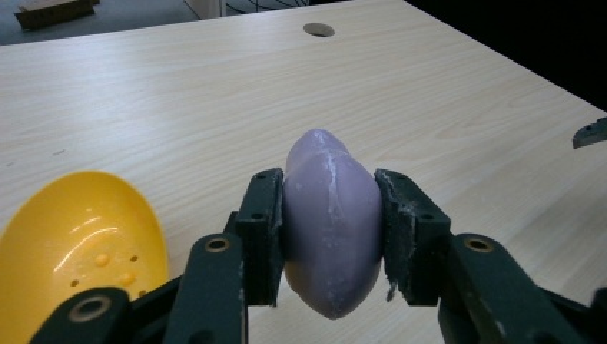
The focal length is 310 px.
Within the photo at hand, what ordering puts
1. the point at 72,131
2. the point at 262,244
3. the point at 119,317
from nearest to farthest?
the point at 119,317 < the point at 262,244 < the point at 72,131

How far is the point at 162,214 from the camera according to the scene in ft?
0.78

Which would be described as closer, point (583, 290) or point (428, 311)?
point (428, 311)

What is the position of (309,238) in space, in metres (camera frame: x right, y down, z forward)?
(0.002, 0.017, 0.081)

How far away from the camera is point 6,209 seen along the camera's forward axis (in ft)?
0.73

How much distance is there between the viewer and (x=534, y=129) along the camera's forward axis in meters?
0.39

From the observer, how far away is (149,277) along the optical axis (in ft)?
0.59

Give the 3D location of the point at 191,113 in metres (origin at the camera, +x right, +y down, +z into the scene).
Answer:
(-0.116, -0.060, 0.320)

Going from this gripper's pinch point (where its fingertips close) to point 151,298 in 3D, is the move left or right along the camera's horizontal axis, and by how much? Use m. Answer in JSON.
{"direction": "left", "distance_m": 0.042}

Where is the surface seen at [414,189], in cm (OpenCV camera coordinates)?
(3.1, 0.5, 8.8)

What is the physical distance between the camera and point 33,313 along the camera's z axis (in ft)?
0.52

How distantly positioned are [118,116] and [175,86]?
2.83 inches

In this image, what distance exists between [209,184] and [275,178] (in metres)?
0.18

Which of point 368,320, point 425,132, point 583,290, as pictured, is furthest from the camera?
point 425,132

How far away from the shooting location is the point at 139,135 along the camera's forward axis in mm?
289

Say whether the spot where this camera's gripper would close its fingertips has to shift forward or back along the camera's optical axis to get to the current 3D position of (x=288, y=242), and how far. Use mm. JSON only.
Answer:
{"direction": "back", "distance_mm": 26}

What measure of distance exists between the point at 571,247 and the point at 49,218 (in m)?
0.40

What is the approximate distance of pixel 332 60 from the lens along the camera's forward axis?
0.44 m

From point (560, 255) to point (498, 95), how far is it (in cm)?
25.8

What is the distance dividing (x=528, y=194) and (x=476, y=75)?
236 mm

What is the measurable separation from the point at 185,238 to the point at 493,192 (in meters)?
0.28

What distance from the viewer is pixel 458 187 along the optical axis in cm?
30.2

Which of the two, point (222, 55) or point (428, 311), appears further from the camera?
point (222, 55)

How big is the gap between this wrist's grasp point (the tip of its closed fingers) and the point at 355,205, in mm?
32

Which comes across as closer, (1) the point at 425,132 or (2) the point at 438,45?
(1) the point at 425,132

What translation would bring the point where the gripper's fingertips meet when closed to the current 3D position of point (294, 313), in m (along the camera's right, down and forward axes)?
(-0.016, 0.085, 0.089)

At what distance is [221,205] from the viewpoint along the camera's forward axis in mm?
250
